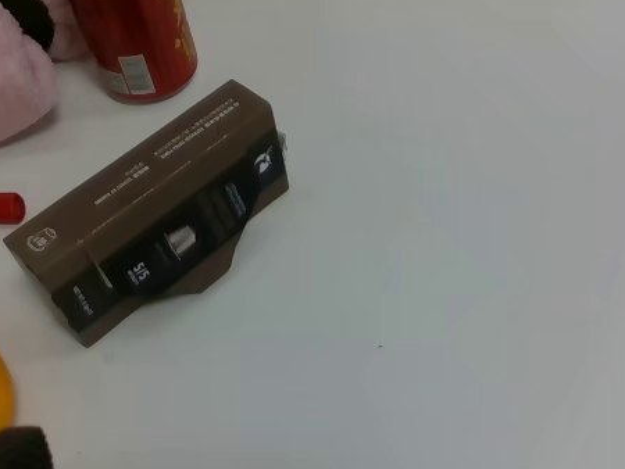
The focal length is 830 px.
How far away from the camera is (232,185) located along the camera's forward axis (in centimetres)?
45.0

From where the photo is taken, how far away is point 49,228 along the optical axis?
0.41 metres

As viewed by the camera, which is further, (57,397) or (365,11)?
(365,11)

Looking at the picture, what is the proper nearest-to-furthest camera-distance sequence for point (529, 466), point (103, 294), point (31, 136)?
point (529, 466) < point (103, 294) < point (31, 136)

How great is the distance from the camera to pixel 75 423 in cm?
41.6

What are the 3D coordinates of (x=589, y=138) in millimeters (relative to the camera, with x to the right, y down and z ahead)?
(166, -58, 504)

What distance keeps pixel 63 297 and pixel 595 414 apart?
26.0 cm

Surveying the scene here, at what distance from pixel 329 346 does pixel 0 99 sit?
0.846 ft

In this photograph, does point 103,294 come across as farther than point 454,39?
No

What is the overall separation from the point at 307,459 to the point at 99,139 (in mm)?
268

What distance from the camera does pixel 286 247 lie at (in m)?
0.47

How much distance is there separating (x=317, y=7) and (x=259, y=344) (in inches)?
11.37

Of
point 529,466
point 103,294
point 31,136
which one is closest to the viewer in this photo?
point 529,466

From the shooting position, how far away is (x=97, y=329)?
441 millimetres

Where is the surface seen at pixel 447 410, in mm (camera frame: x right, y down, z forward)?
(65, 85, 398)

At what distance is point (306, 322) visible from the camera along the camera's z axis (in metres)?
0.44

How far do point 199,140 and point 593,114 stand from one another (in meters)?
0.24

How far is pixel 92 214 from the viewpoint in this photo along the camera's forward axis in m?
0.41

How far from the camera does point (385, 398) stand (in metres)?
0.41

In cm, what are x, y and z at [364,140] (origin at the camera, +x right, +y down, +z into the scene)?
(3.2, -5.8, 52.4)

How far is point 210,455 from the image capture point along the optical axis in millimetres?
396

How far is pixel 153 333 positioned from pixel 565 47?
0.33 metres

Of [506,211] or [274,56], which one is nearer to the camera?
[506,211]
